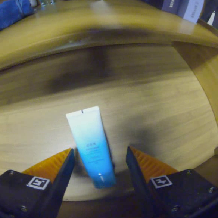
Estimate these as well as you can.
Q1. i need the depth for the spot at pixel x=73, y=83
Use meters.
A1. 0.190

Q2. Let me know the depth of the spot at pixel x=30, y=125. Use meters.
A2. 0.161

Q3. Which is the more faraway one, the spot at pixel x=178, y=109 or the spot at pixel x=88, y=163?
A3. spot at pixel x=178, y=109

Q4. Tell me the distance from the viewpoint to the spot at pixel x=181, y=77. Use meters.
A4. 0.208

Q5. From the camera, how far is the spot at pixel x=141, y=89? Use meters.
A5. 0.192

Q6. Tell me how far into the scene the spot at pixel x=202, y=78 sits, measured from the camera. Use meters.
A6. 0.192

